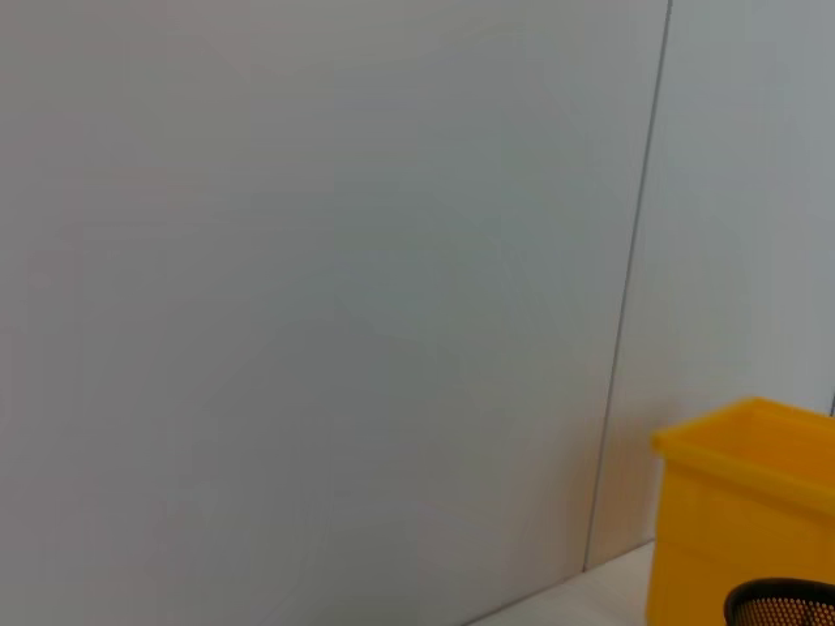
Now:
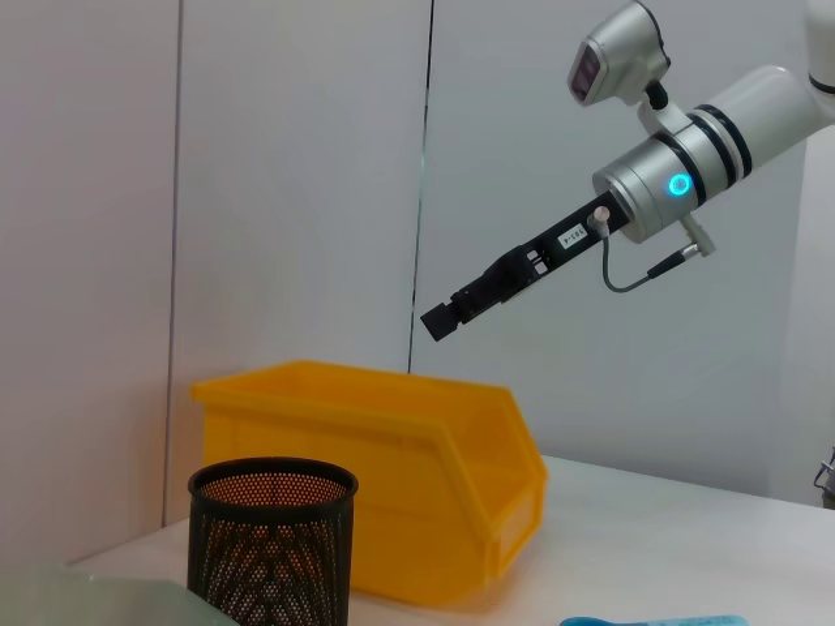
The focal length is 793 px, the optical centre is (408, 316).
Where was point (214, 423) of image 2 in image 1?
[678, 485]
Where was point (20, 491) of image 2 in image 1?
[466, 534]
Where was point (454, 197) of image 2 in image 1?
out of view
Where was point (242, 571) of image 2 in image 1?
out of view
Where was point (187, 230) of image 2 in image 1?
[643, 240]
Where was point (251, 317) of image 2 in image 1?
[690, 338]
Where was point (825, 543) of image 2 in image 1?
out of view
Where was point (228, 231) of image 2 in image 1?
[682, 238]
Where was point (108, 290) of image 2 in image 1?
[564, 314]
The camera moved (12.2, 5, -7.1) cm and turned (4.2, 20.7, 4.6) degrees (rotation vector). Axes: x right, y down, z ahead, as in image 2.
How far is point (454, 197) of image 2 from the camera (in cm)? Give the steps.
Match in image 1: out of view, so can't triangulate
Depth ≈ 92.4 cm
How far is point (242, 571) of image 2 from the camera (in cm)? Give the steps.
Match in image 1: out of view, so can't triangulate
Depth ≈ 36.2 cm
